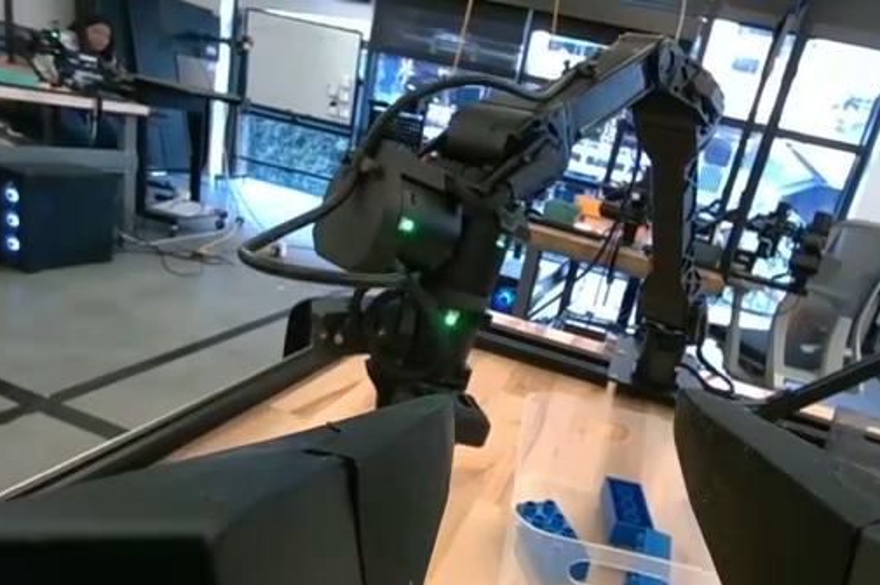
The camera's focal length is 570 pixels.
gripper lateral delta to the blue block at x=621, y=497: right: 7.9 centimetres
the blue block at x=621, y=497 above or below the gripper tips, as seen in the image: below
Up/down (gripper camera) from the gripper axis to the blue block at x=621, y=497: down
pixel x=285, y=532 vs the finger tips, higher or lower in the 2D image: lower
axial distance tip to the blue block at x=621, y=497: 29.6 centimetres
